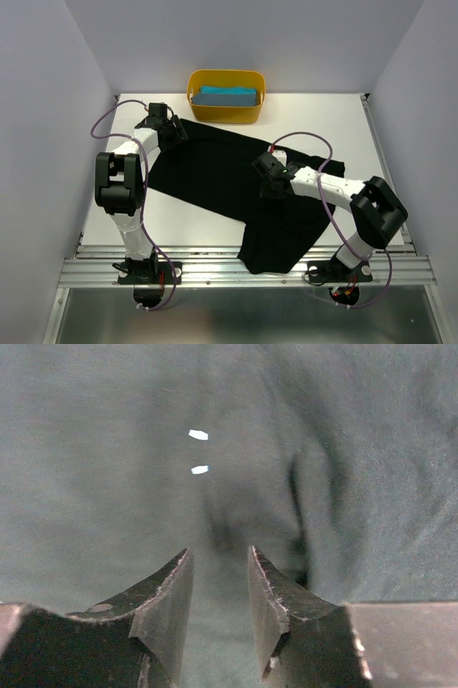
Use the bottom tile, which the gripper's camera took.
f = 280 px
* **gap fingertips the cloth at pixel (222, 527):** 3.1 centimetres
